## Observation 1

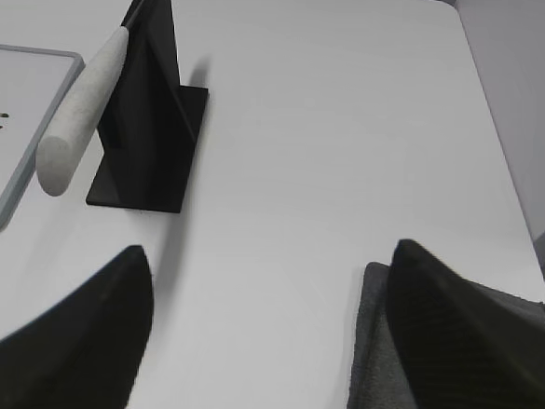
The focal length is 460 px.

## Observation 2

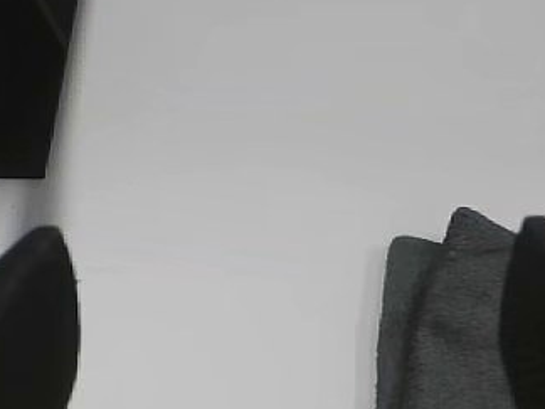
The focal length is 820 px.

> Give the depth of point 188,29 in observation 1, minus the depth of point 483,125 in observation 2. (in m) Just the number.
0.125
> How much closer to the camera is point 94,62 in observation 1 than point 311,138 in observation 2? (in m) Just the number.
0.127
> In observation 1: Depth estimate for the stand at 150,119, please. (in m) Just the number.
0.372
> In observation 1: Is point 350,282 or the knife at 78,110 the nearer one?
knife at 78,110
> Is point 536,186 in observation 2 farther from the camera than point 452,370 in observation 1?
yes
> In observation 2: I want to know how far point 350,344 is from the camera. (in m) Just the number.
0.353
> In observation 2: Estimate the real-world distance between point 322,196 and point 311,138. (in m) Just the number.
0.033
